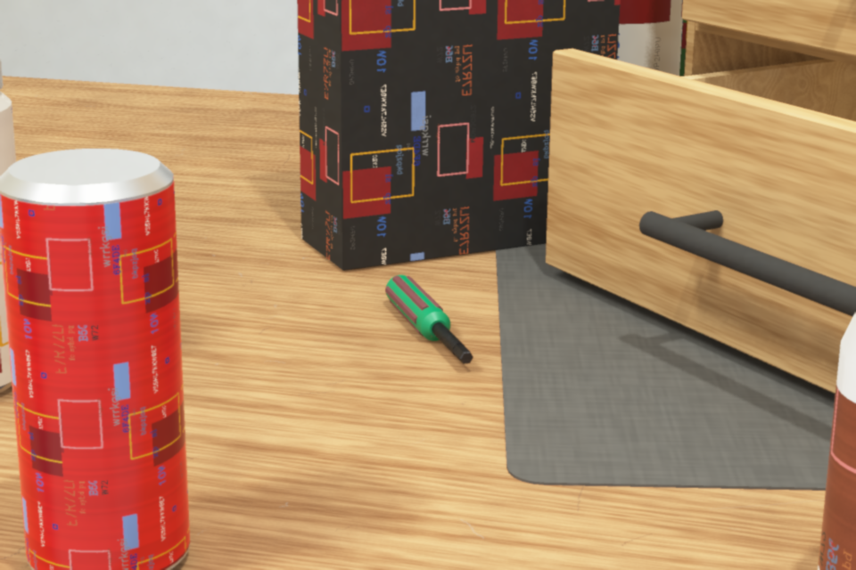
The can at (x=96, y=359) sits 467 mm from the camera.
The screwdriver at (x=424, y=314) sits 707 mm from the camera.
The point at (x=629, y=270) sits 738 mm from the camera.
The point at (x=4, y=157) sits 623 mm from the camera.
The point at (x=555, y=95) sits 766 mm from the camera.
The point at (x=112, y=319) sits 464 mm from the camera.
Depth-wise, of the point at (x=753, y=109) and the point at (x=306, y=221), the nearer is the point at (x=753, y=109).
